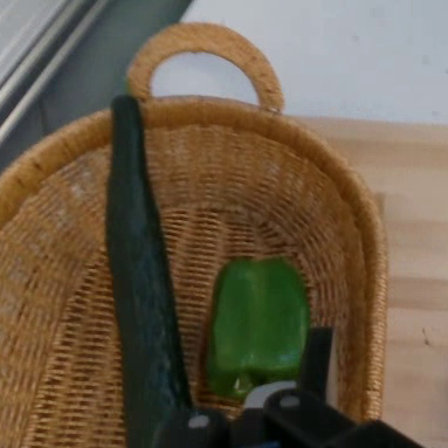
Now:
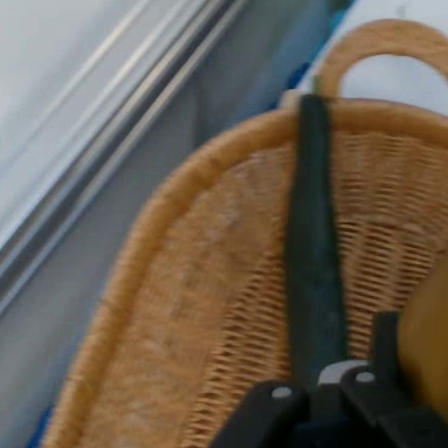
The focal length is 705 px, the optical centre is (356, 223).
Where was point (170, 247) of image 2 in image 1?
[2, 249]
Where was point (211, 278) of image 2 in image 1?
[47, 277]
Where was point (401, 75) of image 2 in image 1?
[220, 81]
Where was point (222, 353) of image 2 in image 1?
[62, 343]
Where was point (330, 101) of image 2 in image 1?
[143, 100]
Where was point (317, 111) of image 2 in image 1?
[130, 111]
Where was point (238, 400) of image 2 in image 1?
[82, 382]
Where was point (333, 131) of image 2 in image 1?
[151, 129]
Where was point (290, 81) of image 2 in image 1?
hidden
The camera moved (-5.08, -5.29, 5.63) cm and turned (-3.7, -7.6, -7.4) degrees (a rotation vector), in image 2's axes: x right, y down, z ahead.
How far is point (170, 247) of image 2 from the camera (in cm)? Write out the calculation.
Match in image 1: (2, 249)
Lens distortion: small
Corrected for the turn = (2, 249) rotated by (3.7, 7.6, 7.4) degrees = (114, 166)
Parallax in y = 166 - 247 = -81 px
Pixels from centre = 166 - 223 = -57 px
Depth = (focal length * move down - pixels from centre * move ahead) / parallax = (705 * (-5.29) - (-57) * 5.63) / (-81) = (-3729.45 - (-320.91)) / (-81) = -3408.54 / (-81) = 42.1 cm
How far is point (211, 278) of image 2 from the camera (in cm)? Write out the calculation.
Match in image 1: (47, 277)
Lens distortion: small
Corrected for the turn = (47, 277) rotated by (3.7, 7.6, 7.4) degrees = (152, 198)
Parallax in y = 198 - 278 = -80 px
Pixels from centre = 198 - 223 = -25 px
Depth = (focal length * move down - pixels from centre * move ahead) / parallax = (705 * (-5.29) - (-25) * 5.63) / (-80) = (-3729.45 - (-140.75)) / (-80) = -3588.7 / (-80) = 44.9 cm
